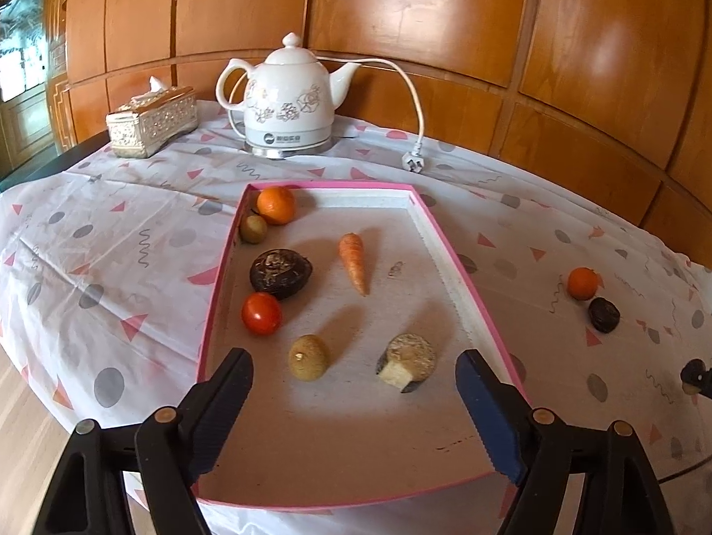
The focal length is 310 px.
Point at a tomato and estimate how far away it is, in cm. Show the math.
Position in the image: (260, 308)
Endpoints: (261, 292), (261, 335)
Span in pixels = 335 - 292 = 43 px
Actual span: about 2.8 cm
Distance from the camera = focal length * actual span / span in pixels = 310 * 2.8 / 43 = 20.2 cm
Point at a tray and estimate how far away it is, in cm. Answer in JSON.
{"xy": [340, 439], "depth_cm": 15.7}
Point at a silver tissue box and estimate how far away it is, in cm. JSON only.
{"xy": [140, 127], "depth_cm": 40.1}
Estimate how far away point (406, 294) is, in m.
0.25
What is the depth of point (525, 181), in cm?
47.0
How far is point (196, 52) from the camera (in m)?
0.52
